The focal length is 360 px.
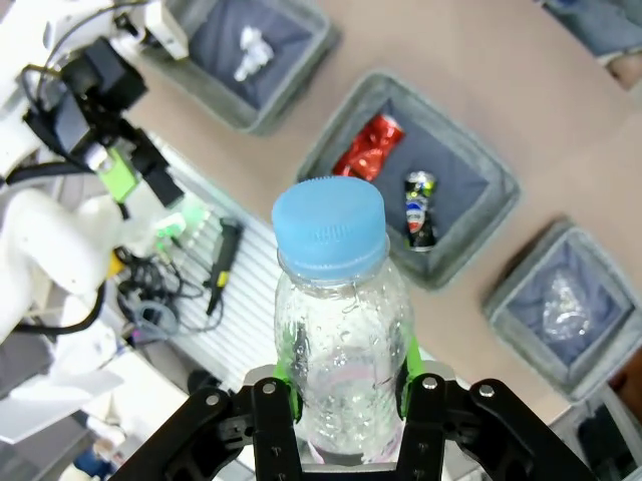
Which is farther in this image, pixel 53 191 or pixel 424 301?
pixel 53 191

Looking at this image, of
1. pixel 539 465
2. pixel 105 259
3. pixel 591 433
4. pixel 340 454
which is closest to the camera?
pixel 539 465

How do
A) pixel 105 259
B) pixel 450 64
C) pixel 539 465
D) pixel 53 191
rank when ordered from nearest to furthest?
pixel 539 465
pixel 450 64
pixel 105 259
pixel 53 191

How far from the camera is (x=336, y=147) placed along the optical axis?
0.568 metres

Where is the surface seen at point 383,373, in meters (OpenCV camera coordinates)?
(0.021, 0.039, 0.112)

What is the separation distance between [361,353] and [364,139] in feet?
1.559

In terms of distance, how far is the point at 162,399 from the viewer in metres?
0.919

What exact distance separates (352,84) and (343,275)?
0.525 m

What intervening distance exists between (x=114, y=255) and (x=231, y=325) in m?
0.383

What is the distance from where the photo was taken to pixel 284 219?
0.095 metres

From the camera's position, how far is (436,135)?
53.1cm

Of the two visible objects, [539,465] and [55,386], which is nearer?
[539,465]

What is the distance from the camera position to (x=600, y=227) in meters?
0.502

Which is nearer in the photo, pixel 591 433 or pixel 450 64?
pixel 450 64

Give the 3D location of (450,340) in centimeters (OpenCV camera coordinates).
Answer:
(24.2, 16.5, 63.1)

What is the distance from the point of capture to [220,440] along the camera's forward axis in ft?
0.324

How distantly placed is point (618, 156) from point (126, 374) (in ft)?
4.184

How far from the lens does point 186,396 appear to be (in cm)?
89.8

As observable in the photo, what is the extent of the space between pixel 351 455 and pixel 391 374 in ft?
0.175

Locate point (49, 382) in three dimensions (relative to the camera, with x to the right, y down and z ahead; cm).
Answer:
(-74.7, 36.8, 78.0)

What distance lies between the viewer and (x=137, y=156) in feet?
1.069

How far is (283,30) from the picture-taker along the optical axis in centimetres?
53.7

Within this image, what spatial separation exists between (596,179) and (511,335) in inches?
12.23
